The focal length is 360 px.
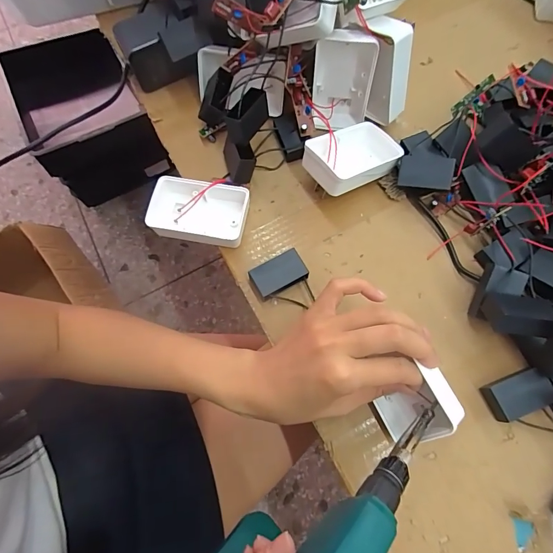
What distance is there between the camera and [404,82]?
0.346m

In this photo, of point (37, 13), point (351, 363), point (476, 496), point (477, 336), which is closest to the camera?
point (351, 363)

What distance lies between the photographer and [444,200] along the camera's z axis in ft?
1.171

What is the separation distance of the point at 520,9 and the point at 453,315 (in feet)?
1.303

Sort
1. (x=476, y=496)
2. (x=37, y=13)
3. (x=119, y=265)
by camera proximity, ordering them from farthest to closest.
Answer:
1. (x=119, y=265)
2. (x=37, y=13)
3. (x=476, y=496)

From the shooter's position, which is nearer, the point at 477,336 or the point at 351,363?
the point at 351,363

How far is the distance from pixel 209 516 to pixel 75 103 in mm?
1210

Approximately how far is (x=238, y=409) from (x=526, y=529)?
23.3 centimetres

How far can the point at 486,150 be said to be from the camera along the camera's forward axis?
325 millimetres

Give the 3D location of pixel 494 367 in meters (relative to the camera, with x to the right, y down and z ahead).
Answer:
(0.186, 0.078, 0.309)

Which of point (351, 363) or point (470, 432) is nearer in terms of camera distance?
point (351, 363)

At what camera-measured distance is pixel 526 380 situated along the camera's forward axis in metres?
0.297

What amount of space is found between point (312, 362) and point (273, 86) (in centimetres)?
30.3

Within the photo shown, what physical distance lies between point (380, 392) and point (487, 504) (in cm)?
12.0

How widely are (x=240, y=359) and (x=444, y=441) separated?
0.179m

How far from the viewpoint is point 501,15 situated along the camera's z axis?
0.435 metres

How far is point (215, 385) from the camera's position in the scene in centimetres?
29.3

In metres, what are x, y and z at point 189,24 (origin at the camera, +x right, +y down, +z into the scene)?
(-0.086, -0.249, 0.359)

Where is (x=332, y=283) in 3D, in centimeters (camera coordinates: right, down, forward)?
(4.2, 0.5, 27.5)

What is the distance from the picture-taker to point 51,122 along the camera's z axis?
1.160 metres

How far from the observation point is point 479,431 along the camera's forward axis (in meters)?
0.296

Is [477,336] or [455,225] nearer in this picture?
[477,336]

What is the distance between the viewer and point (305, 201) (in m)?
0.369
